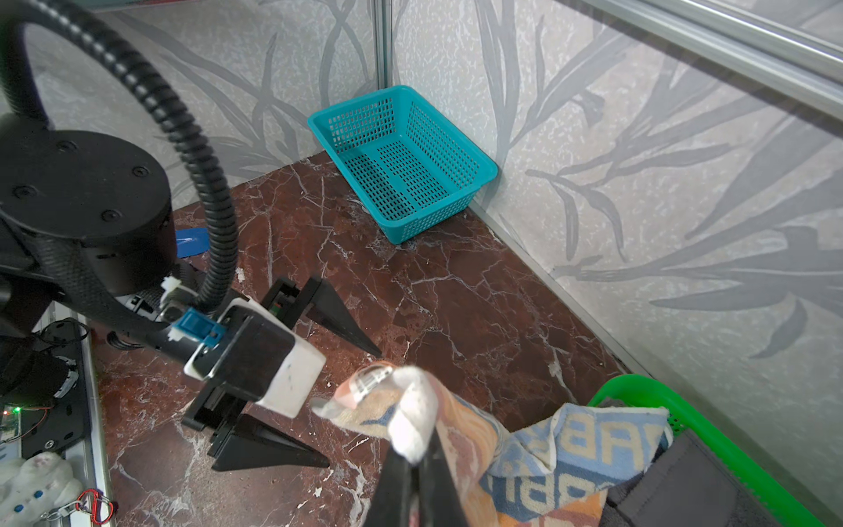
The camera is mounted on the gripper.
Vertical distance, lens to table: 48.7 cm
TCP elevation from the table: 38.1 cm
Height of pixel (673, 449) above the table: 8.6 cm
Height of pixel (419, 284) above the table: 0.0 cm
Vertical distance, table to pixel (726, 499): 8.7 cm
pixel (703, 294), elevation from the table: 15.0 cm
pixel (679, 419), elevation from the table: 8.8 cm
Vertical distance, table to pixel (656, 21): 37.3 cm
